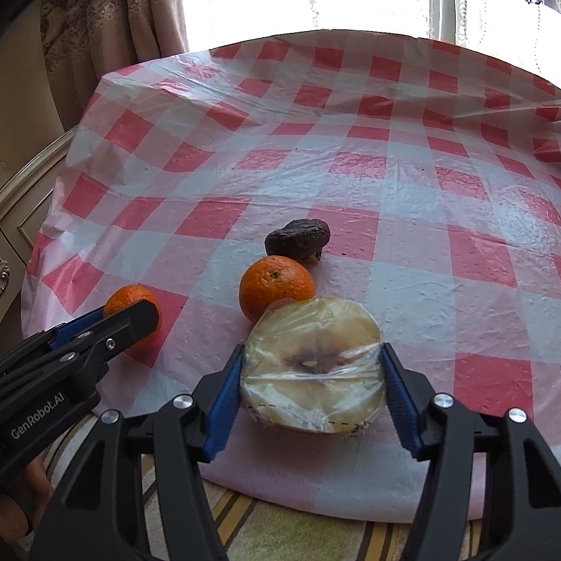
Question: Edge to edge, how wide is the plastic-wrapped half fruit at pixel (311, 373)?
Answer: 0.057 metres

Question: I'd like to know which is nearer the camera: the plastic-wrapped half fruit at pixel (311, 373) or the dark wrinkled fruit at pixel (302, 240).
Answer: the plastic-wrapped half fruit

